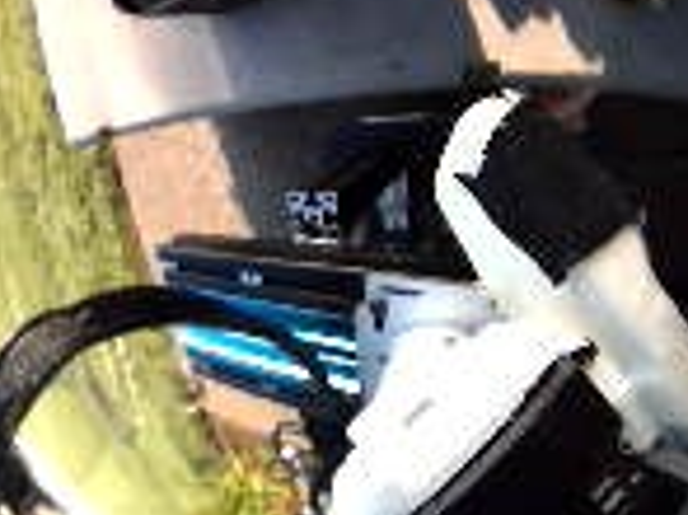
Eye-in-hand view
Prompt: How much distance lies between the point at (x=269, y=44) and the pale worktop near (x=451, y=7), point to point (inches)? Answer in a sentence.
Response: Going straight from the point at (x=269, y=44) to the pale worktop near (x=451, y=7) covers 8.7 inches.

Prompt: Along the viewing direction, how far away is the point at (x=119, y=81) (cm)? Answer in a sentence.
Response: In this image, the depth of the point at (x=119, y=81) is roughly 48.9 centimetres.

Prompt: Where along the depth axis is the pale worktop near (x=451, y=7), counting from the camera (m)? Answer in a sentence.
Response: The estimated depth of the pale worktop near (x=451, y=7) from the camera is 0.325 metres.

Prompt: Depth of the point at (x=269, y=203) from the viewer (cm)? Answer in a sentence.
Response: The range from the camera to the point at (x=269, y=203) is 113.9 centimetres.

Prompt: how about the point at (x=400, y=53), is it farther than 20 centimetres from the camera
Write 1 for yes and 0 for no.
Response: 1

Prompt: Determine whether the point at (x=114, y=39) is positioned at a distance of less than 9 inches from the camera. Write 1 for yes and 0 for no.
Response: 0

